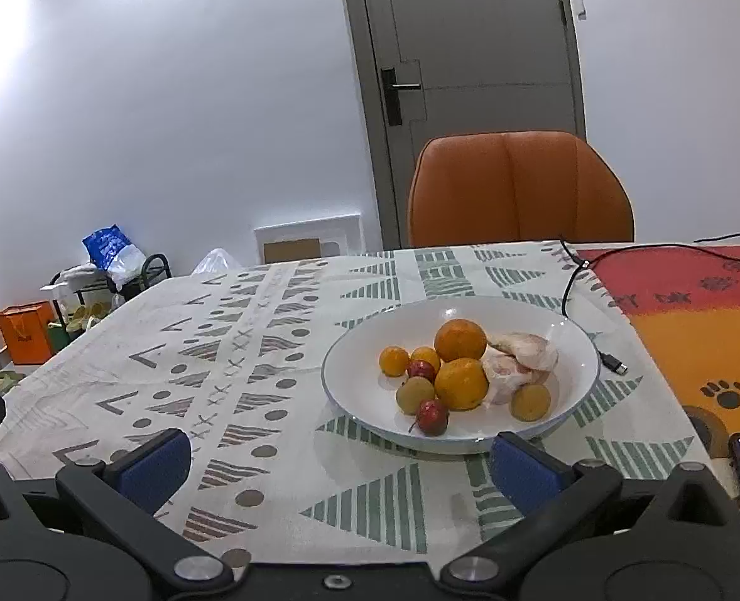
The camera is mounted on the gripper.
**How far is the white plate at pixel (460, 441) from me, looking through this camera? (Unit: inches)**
Its depth is about 10 inches.

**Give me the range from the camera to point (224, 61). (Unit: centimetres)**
The depth is 170 centimetres.

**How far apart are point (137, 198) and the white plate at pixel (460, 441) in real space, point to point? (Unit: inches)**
That's roughly 83 inches.

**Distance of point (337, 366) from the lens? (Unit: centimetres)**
Approximately 36 centimetres.

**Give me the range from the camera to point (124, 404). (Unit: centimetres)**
It's 40 centimetres away.

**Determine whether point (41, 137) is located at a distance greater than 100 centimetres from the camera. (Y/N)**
Y

